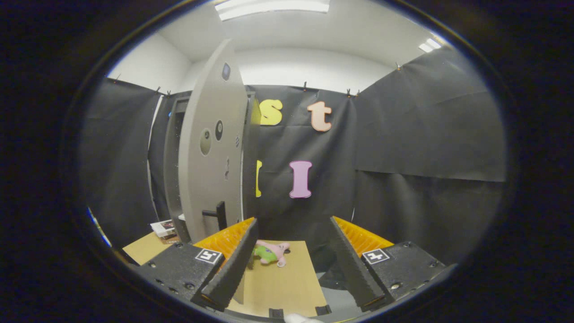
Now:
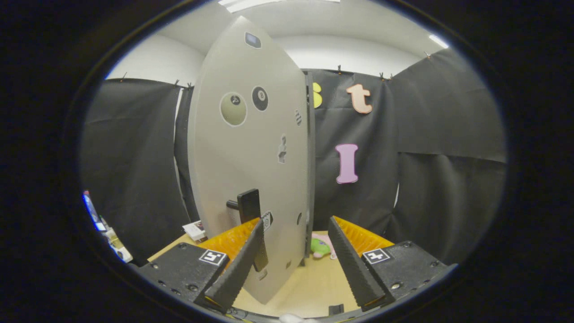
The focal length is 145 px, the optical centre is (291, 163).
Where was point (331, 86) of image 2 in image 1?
[293, 103]
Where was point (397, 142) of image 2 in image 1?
[356, 159]
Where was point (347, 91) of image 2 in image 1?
[308, 109]
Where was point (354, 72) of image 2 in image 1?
[319, 89]
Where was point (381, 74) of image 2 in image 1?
[348, 91]
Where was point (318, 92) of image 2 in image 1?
[279, 109]
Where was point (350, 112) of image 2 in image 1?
[307, 130]
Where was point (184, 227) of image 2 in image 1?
[152, 225]
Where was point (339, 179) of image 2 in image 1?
[292, 194]
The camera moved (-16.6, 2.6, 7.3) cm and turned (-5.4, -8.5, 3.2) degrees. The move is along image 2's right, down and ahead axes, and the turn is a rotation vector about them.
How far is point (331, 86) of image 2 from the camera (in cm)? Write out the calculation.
In image 1: (293, 103)
Lens distortion: too large to triangulate
Depth ≈ 91.8 cm
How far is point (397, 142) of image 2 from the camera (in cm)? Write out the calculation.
In image 1: (356, 159)
Lens distortion: too large to triangulate
Depth ≈ 84.7 cm
